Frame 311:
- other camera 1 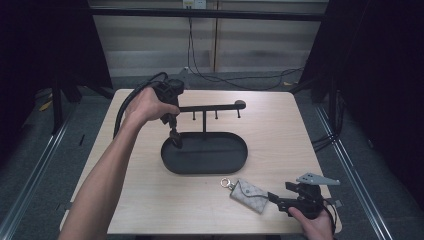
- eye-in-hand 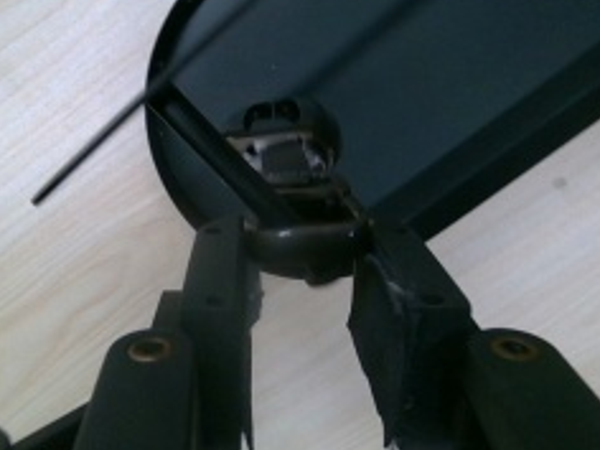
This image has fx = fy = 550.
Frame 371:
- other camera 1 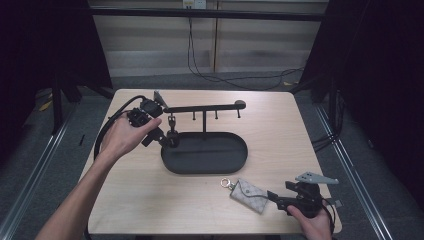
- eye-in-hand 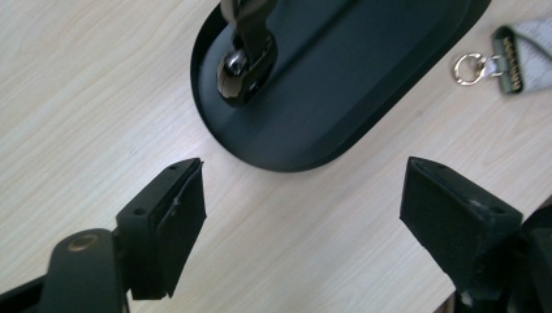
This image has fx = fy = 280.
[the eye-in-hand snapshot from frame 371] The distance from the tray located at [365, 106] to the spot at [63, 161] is 26.6 cm.
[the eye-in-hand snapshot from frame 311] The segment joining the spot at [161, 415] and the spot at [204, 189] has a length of 21.2 cm.
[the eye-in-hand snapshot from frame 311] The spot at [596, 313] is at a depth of 31.2 cm.
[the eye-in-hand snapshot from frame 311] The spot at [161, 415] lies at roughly 5.9 cm from the camera.
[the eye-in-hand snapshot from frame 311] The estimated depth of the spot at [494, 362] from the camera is 7.1 cm.
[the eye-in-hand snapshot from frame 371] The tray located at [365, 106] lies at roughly 25.7 cm from the camera.
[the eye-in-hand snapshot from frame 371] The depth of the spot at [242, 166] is 25.0 cm.
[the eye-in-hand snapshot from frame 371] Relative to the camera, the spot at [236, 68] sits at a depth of 16.0 cm.
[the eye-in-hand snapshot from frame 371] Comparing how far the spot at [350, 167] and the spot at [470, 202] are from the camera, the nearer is the spot at [470, 202].
